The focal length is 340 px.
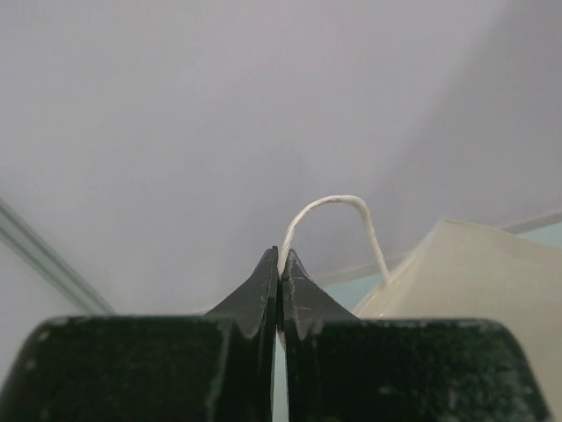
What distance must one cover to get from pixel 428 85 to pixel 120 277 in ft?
2.128

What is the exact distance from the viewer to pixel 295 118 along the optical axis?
0.519 metres

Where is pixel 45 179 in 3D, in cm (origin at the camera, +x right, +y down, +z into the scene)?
(-36.2, -4.8, 52.7)

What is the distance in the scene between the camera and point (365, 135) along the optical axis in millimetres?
553

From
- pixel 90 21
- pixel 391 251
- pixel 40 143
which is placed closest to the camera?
pixel 90 21

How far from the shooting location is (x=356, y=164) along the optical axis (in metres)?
0.586

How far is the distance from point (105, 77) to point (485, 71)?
0.542 meters

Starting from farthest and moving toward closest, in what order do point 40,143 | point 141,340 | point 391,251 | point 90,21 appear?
point 391,251 → point 40,143 → point 90,21 → point 141,340

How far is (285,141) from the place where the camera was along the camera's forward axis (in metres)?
0.540

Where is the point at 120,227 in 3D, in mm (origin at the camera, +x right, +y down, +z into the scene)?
(-282, 28, 601)

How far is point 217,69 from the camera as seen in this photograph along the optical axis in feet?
1.515

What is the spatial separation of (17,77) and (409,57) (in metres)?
0.522

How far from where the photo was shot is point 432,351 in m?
0.032

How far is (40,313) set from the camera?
592 mm

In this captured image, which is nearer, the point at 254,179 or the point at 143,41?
the point at 143,41

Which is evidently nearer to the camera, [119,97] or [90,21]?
[90,21]

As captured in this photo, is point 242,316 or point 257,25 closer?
point 242,316

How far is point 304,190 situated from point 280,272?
49.7cm

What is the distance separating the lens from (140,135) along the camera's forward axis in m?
0.504

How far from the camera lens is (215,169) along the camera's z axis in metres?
0.555

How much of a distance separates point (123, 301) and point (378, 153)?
59.2 centimetres

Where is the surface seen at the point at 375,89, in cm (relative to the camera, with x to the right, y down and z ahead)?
(14.1, -18.0, 50.6)

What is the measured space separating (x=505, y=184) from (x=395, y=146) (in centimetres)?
26.6
